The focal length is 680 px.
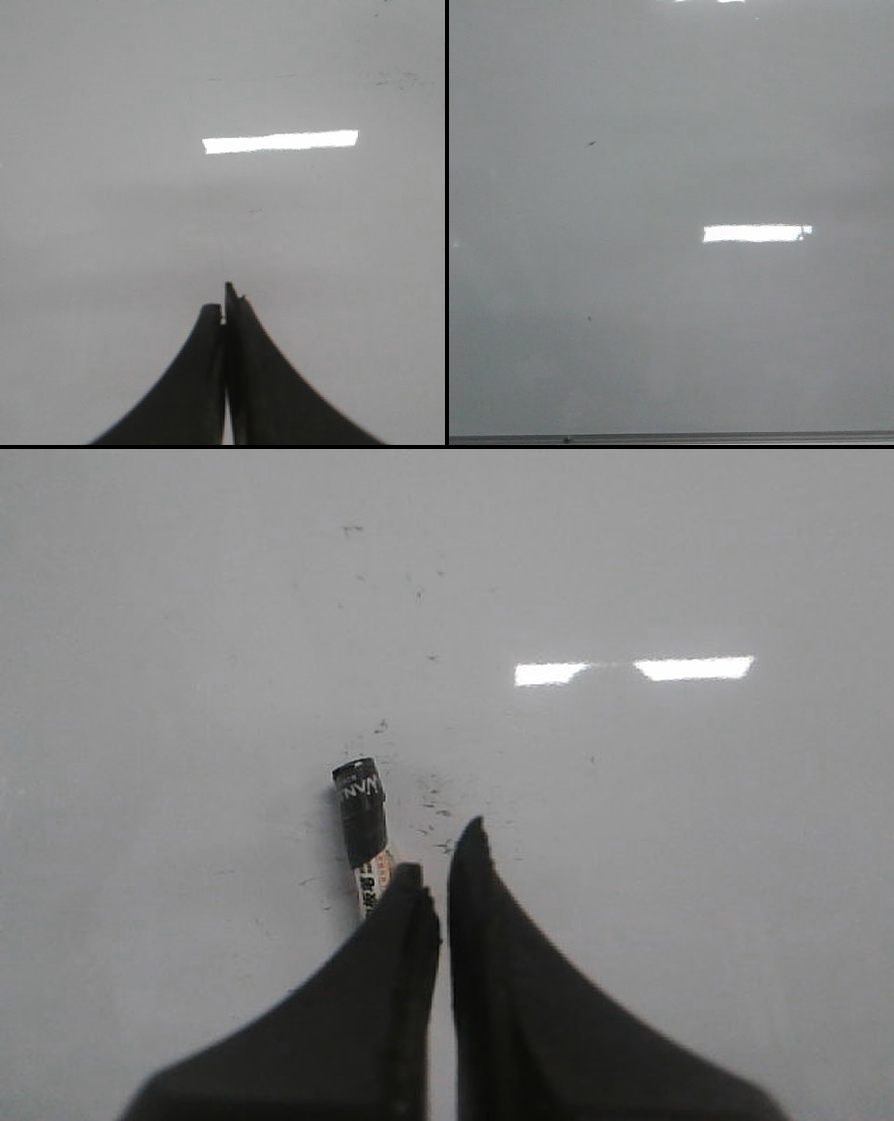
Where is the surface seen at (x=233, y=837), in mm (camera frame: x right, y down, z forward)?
(-102, 40, 329)

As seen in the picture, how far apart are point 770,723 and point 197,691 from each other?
0.270 meters

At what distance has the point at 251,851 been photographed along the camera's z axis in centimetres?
32.9

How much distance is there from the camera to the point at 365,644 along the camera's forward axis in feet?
1.053

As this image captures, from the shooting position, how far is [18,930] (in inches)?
13.18

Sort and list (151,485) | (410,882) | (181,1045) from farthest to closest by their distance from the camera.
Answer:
(181,1045) > (151,485) > (410,882)

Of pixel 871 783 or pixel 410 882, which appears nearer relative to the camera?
pixel 410 882

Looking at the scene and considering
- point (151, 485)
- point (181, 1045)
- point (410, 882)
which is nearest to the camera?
point (410, 882)

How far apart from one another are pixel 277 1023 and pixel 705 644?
0.298 m

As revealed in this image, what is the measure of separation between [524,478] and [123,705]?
214mm

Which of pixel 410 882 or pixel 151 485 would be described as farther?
pixel 151 485

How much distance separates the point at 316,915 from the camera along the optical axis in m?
0.332

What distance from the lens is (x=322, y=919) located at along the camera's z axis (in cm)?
33.2

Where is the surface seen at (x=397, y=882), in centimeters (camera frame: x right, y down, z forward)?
(-0.8, 2.1, 11.3)

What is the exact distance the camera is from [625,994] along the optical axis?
1.098ft

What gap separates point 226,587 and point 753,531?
0.245 meters

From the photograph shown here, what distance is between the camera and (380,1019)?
70 millimetres

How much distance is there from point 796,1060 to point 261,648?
0.324 meters

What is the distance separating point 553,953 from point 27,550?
33.3 centimetres

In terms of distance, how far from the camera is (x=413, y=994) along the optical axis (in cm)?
8.5

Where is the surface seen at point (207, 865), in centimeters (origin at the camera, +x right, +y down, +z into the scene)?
(-11.5, 5.3, 33.0)

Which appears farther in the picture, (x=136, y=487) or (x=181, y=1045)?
(x=181, y=1045)

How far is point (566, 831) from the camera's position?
0.328 meters
